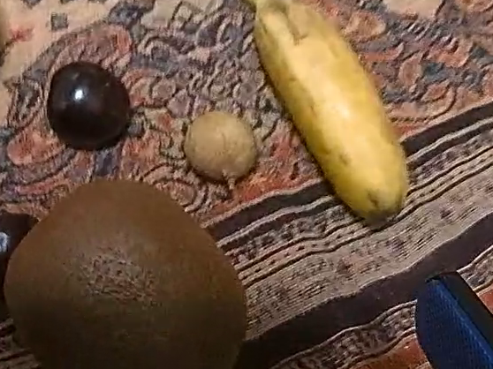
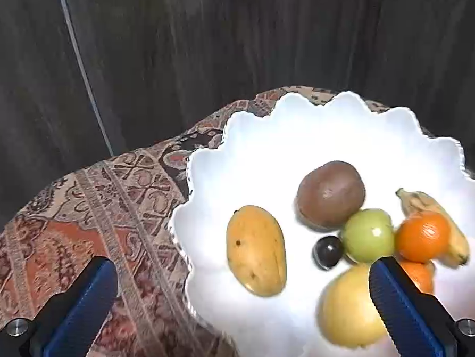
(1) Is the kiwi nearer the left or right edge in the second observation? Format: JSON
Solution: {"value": "right"}
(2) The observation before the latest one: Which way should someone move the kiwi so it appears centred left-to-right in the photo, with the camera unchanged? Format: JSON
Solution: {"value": "right"}
